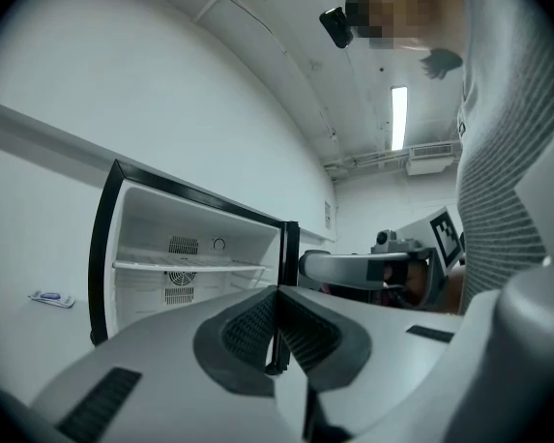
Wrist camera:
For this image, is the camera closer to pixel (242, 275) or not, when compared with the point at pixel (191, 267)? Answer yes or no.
No
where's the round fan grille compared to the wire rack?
the round fan grille is on the back wall of the fridge, just under the rack.
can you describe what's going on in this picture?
a wide fisheye view past a gripper's grey jaws shows an open, empty-looking mini fridge against a white wall. on the right, someone in a grey ribbed top is close to the camera, with another handheld device beside them. a lit strip light and an air conditioner are up near the ceiling.
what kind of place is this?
a plain white indoor room
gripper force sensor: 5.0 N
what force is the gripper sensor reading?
the gripper force sensor reads 5.0 N.
